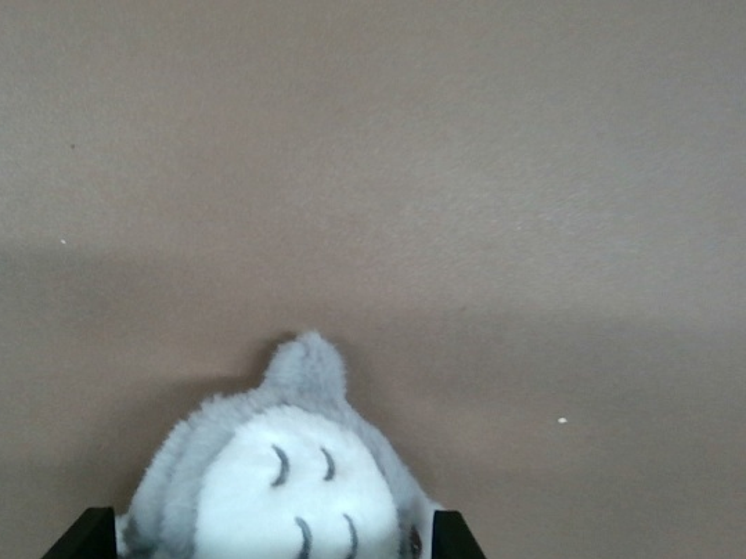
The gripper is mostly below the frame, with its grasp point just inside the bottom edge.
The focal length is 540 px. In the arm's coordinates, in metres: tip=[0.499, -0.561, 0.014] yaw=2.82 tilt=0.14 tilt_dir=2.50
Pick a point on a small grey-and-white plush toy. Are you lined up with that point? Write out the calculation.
Small grey-and-white plush toy: at (277, 525)
Spot straight below the gripper: (273, 540)
Offset right in the image ≈ 0.000 m
Offset up in the image ≈ 0.021 m
Image right, in the arm's axes = (cos(yaw), sin(yaw)) = (cos(2.82), sin(2.82)) = (-0.949, 0.316)
Image up, in the arm's axes = (-sin(yaw), cos(yaw)) = (-0.316, -0.949)
Move = offset right × image right + offset up × image up = 0.000 × (-0.949, 0.316) + 0.021 × (-0.316, -0.949) = (-0.007, -0.020) m
New position = tip + move = (0.499, -0.561) + (-0.007, -0.020) = (0.492, -0.581) m
Distance to move = √((-0.007)² + (-0.020)²) = 0.021 m
Lined up (within 0.02 m)? 0.021 ≥ 0.02, so no
